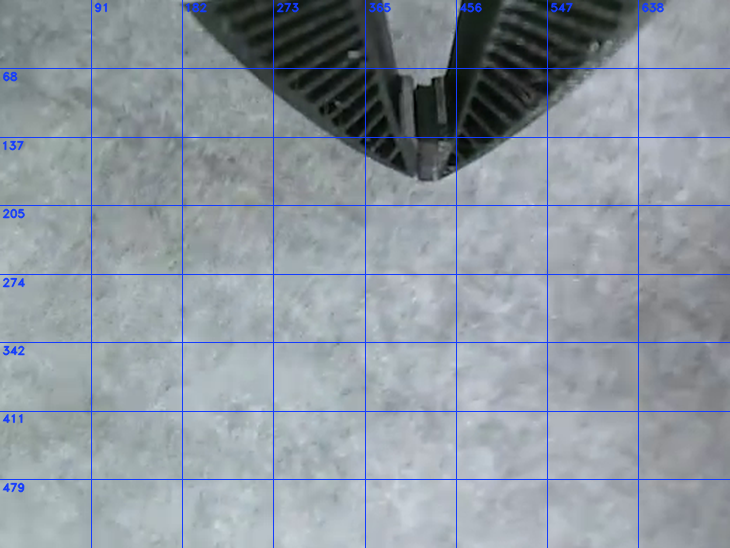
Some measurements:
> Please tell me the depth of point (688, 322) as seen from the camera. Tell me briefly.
Point (688, 322) lies at roughly 14.0 centimetres from the camera.
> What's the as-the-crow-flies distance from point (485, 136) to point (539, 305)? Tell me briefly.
The distance of point (485, 136) from point (539, 305) is about 5.0 centimetres.
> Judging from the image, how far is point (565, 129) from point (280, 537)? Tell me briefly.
The segment joining point (565, 129) and point (280, 537) has a length of 11.7 centimetres.
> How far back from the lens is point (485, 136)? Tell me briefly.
The distance from the camera to point (485, 136) is 11.1 centimetres.
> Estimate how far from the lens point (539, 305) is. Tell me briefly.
Along the camera's viewing axis, point (539, 305) is 14.5 centimetres out.
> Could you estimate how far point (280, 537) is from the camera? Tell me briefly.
In this image, the depth of point (280, 537) is roughly 15.6 centimetres.
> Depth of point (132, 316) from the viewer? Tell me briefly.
Measured from the camera, point (132, 316) is 16.3 centimetres away.
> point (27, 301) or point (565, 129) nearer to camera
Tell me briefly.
Checking point (27, 301) against point (565, 129), the one with less depth is point (565, 129).
